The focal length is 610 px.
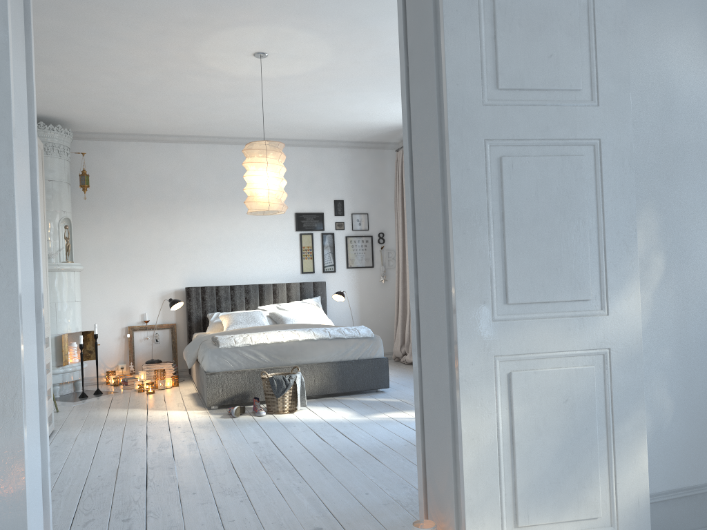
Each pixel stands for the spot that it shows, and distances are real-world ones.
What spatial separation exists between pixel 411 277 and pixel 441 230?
308 millimetres

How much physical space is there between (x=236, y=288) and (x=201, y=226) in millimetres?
861

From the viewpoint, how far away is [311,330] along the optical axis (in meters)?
5.59

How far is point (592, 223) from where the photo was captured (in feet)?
6.88

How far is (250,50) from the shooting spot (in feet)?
15.2

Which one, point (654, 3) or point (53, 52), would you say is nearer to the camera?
point (654, 3)

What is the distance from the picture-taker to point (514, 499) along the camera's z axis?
2.03 m

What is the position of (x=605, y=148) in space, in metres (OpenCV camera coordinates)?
(0.87, -0.44, 2.10)

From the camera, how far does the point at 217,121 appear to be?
260 inches

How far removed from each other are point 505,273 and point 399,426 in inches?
99.3

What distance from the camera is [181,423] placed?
15.4 ft

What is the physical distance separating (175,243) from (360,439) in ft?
13.4

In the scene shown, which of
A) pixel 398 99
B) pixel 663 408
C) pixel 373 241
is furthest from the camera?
pixel 373 241

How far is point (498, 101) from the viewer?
2.04m

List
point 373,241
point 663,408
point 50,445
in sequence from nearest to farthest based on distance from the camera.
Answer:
point 663,408 < point 50,445 < point 373,241

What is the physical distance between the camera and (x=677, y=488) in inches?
93.3

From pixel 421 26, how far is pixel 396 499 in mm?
2066

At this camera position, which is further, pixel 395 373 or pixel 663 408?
pixel 395 373

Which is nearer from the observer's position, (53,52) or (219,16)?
(219,16)

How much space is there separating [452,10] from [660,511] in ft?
6.51

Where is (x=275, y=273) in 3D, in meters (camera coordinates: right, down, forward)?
(-0.96, -0.03, 7.55)

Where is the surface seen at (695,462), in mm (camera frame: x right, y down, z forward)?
(1343, 732, 2403)

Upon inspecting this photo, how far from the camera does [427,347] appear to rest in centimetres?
222
